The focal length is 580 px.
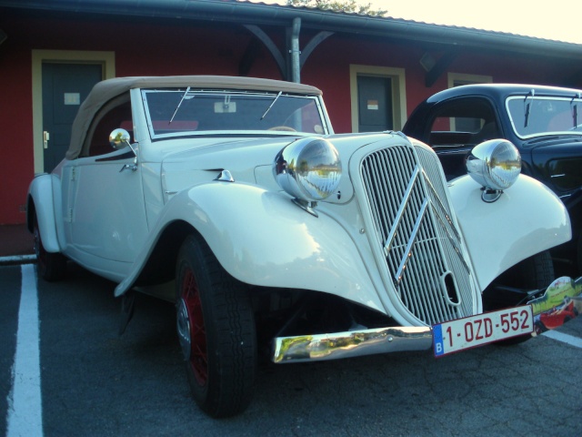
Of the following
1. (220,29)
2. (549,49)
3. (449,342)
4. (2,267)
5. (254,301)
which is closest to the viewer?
(449,342)

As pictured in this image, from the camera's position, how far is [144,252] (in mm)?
2545

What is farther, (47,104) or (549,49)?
(549,49)

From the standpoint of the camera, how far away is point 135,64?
8.15 meters

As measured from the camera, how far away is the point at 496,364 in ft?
9.19

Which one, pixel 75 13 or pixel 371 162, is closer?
pixel 371 162

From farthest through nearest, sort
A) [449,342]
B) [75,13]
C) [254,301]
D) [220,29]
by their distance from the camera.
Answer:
[220,29] > [75,13] > [254,301] > [449,342]

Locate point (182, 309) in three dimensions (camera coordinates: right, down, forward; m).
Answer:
(-0.45, 0.37, 2.38)

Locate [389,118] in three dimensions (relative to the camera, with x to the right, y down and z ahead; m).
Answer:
(1.75, -1.77, 10.24)

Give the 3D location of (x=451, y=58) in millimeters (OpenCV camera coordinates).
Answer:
(2687, -2672, 9656)

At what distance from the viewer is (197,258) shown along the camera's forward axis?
2.18 metres

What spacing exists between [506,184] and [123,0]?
537 centimetres

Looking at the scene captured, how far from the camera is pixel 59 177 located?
4.61 meters

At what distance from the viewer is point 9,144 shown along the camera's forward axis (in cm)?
757

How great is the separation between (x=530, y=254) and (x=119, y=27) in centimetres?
698

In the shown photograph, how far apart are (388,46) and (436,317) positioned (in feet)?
27.9

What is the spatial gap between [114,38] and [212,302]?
6923 millimetres

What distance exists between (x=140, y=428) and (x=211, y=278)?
2.11 feet

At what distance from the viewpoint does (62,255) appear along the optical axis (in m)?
4.72

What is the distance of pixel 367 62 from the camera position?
32.1ft

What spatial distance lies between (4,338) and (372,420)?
2.27m

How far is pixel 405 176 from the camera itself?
2367mm

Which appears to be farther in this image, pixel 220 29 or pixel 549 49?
pixel 549 49
